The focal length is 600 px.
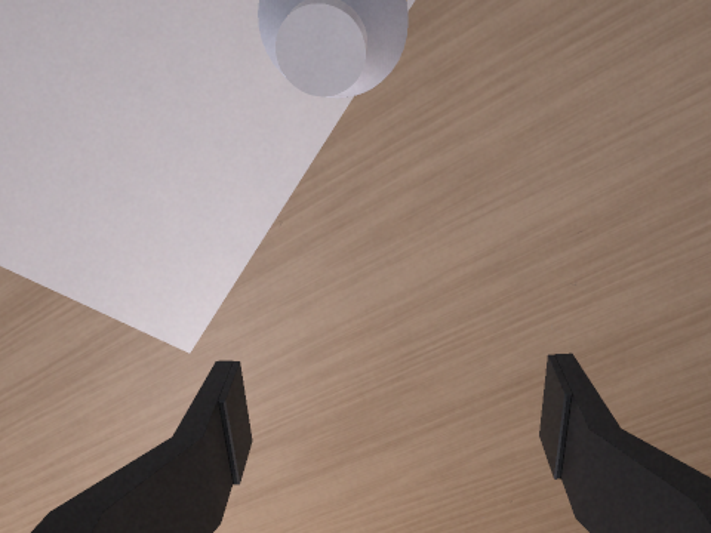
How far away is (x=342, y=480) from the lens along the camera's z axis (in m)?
0.55

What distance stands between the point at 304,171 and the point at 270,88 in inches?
2.15

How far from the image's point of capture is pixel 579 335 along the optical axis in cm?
43.9

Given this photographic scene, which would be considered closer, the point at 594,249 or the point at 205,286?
the point at 594,249

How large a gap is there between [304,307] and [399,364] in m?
0.09

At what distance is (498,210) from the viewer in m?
0.39

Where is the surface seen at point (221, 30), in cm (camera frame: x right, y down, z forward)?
(-7.4, -13.0, 33.3)

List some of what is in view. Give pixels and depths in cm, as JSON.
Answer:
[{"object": "bottle", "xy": [334, 42], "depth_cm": 19.7}]

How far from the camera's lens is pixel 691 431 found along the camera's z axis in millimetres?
488

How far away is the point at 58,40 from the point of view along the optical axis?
1.124 ft

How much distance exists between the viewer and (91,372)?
0.49 metres

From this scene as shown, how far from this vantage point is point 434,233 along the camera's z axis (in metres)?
0.40

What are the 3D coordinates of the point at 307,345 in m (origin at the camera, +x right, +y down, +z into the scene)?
(-0.037, 0.061, 0.461)

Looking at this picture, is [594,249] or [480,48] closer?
[480,48]

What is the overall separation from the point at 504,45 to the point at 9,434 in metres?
0.52

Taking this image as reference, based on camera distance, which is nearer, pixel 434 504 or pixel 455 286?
pixel 455 286

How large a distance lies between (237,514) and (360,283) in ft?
1.00

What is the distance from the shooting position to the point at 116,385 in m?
0.50
